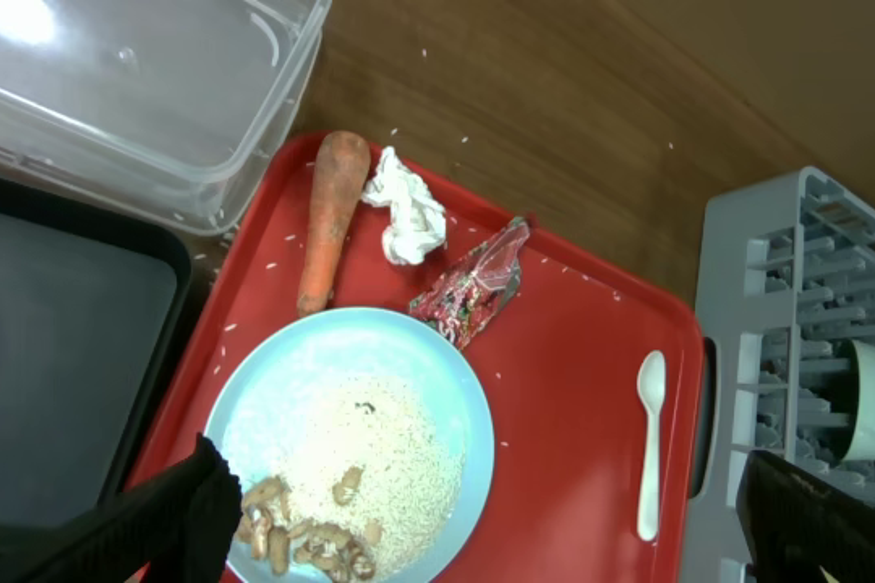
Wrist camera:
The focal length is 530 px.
Question: Measured only along the gripper's pointing direction, how far away from the fingertips is the pale-blue plate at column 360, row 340?
[1] 5.8 centimetres [2] 23.4 centimetres [3] 46.9 centimetres [4] 11.6 centimetres
Answer: 2

Question: What is the current distance between the fingertips and the black tray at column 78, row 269?
[1] 31.0 centimetres [2] 291.2 centimetres [3] 138.0 centimetres [4] 65.4 centimetres
Answer: 1

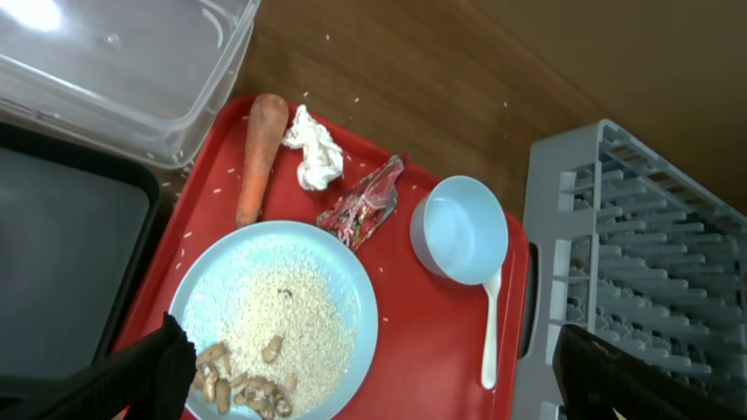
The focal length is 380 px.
Question: Measured only along the gripper's pointing direction, how far away from the fingertips is the plate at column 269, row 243?
[1] 49.8 centimetres [2] 23.0 centimetres [3] 10.6 centimetres
Answer: 2

Question: What is the current distance between the fingertips and the black tray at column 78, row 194?
[1] 15.1 centimetres [2] 31.0 centimetres [3] 7.4 centimetres
Answer: 2

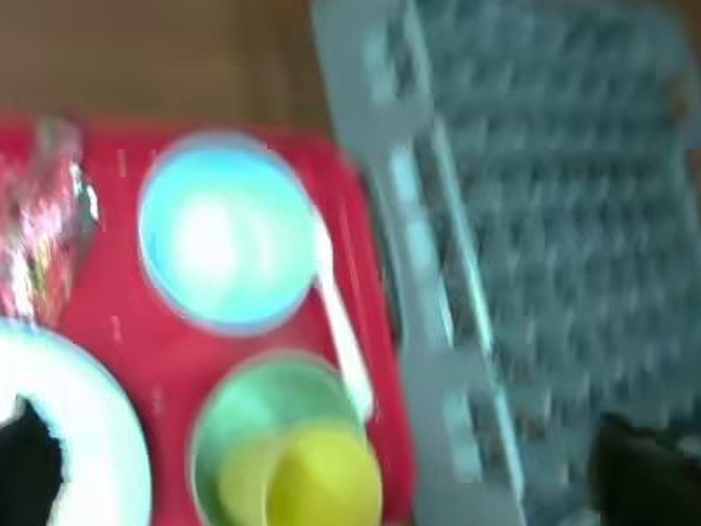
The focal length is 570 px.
Question: Measured only along the gripper's pointing direction, how far away from the fingertips is the small yellow cup?
[1] 29.5 centimetres [2] 15.8 centimetres
Answer: 2

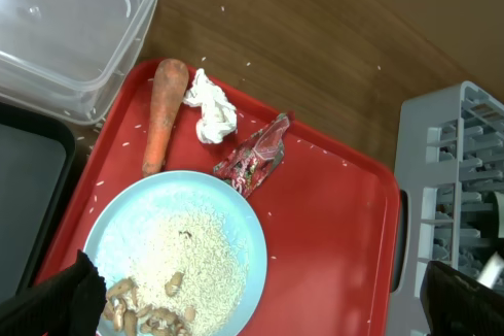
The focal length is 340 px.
Question: Measured only along the gripper's pointing direction, how far away from the fingertips is the black tray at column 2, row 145?
[1] 20.0 centimetres [2] 10.9 centimetres
Answer: 1

